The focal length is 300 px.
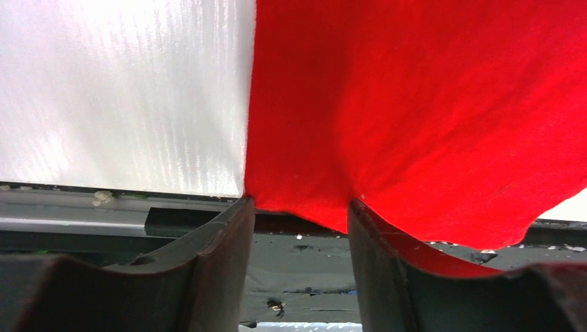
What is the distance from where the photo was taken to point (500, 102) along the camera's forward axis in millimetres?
118

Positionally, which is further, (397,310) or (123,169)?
(123,169)

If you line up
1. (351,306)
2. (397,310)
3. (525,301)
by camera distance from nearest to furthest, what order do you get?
(525,301) < (397,310) < (351,306)

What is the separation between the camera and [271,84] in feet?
0.353

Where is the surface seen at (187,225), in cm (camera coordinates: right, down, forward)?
(-5.7, 3.1, 15.3)

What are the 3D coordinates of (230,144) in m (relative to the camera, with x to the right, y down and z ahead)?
(-0.029, -0.009, 0.125)

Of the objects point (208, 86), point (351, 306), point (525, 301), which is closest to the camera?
point (525, 301)

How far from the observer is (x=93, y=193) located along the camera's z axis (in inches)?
5.70

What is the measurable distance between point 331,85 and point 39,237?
16.7cm

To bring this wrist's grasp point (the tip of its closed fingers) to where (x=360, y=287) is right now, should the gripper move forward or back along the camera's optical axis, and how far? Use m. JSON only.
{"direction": "back", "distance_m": 0.028}

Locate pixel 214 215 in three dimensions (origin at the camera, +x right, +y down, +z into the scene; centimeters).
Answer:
(-4.4, 2.6, 15.5)

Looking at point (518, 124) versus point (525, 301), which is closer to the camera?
point (525, 301)

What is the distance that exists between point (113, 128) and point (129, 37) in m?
0.039

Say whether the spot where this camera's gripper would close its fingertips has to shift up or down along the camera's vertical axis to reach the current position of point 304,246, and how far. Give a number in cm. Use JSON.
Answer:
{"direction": "down", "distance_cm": 2.9}

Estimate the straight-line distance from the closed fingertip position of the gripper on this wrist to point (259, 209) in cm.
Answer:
2.6

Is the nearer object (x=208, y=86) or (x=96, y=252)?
(x=208, y=86)

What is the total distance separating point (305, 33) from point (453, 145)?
8.3 centimetres

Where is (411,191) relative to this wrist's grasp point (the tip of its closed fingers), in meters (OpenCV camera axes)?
(0.057, -0.006, 0.002)

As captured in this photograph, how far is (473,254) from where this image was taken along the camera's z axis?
0.197 meters

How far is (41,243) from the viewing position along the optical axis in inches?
5.98

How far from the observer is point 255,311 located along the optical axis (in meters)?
0.224

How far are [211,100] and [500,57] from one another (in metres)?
0.105

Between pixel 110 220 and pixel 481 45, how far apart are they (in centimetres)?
18.1

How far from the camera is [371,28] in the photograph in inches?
3.78

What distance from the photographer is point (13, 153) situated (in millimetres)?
120

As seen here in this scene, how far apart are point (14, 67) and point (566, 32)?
0.185 meters

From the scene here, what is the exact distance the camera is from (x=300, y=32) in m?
0.095
